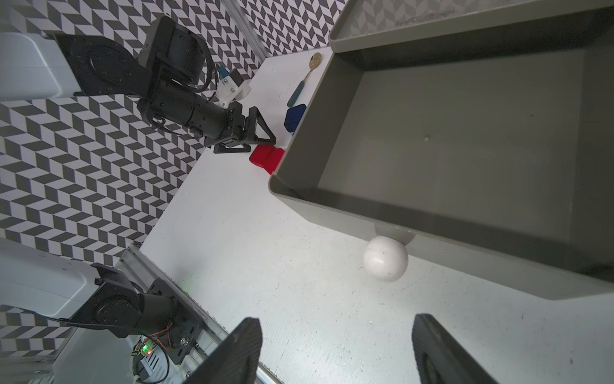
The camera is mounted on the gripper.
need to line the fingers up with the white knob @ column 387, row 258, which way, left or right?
right
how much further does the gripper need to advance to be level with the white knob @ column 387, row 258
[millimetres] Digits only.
40
